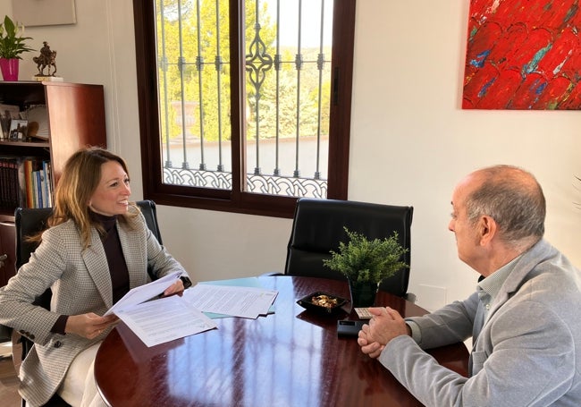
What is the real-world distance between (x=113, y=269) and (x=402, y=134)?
156 cm

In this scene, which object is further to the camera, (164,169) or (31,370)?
(164,169)

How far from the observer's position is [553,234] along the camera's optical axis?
2.23 meters

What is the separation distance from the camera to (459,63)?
224 cm

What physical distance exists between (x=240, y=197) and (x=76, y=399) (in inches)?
63.4

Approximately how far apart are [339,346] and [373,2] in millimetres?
1803

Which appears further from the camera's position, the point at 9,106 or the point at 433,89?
the point at 9,106

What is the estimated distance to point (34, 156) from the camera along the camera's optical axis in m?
3.04

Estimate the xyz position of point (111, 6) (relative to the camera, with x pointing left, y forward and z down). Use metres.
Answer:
(1.11, 2.82, -1.22)

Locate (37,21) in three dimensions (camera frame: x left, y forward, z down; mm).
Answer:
(1669, 2988, -1201)

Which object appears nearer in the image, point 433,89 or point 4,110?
point 433,89

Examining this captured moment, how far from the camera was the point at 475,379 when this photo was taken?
2.92ft

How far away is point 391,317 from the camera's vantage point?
4.09 ft

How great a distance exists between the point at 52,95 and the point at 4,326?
5.05ft

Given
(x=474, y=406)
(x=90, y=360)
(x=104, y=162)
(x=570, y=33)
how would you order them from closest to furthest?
(x=474, y=406) < (x=90, y=360) < (x=104, y=162) < (x=570, y=33)

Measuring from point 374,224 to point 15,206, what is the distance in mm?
2343

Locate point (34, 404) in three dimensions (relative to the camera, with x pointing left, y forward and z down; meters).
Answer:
(0.81, 1.43, 0.64)

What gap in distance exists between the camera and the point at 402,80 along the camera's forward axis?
2.34 metres

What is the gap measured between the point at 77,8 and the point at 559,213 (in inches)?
120

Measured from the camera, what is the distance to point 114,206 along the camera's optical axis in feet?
5.48

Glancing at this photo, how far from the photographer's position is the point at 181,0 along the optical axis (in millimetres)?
2775

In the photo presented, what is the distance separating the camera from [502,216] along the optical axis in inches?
37.8

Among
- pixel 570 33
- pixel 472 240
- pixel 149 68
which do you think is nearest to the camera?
pixel 472 240
